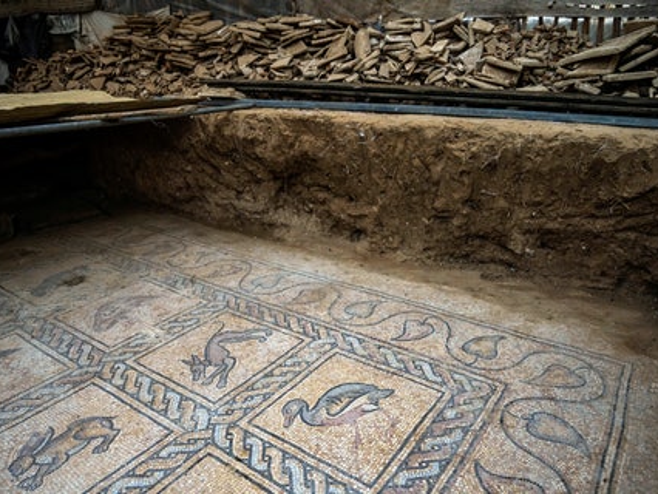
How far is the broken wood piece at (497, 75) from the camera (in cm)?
361.0
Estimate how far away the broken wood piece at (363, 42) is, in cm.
449.0
